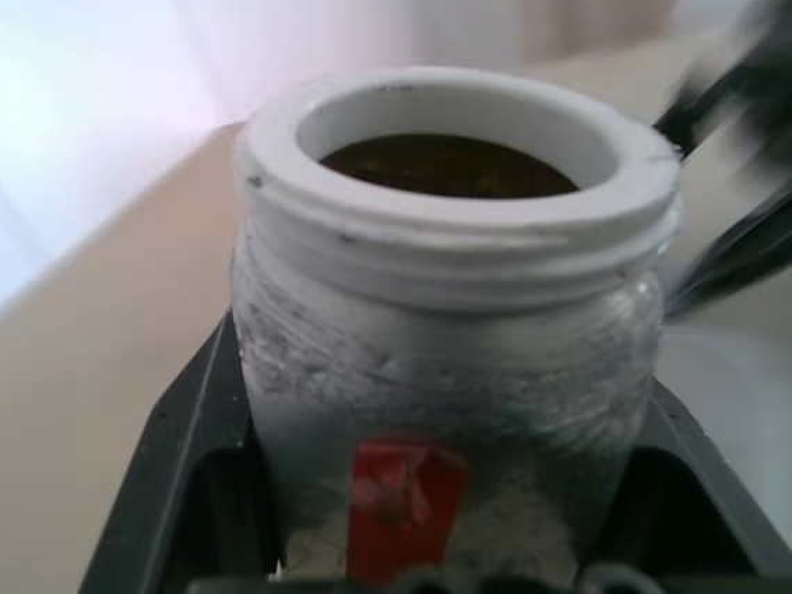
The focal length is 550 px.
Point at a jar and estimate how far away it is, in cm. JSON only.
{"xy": [486, 329], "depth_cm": 5.1}
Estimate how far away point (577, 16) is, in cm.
90.0
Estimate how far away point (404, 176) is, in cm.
6.9
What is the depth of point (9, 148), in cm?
57.1
